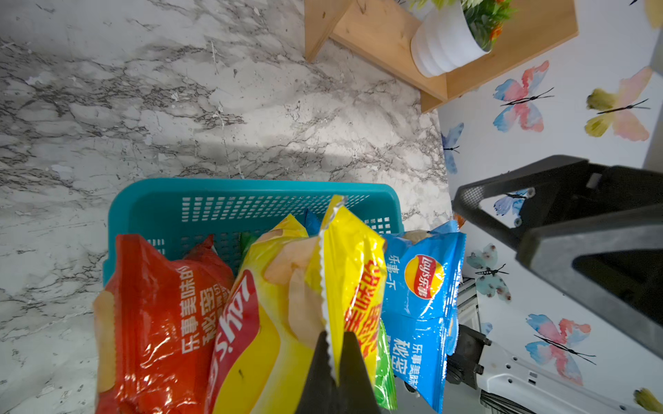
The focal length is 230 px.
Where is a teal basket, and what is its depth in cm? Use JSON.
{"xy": [171, 210], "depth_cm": 24.4}
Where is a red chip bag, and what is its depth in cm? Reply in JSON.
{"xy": [162, 299], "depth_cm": 12.3}
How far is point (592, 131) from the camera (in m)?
0.483
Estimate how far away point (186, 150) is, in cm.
30.9
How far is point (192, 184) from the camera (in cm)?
21.9
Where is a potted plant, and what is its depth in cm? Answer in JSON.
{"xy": [457, 35], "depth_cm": 41.5}
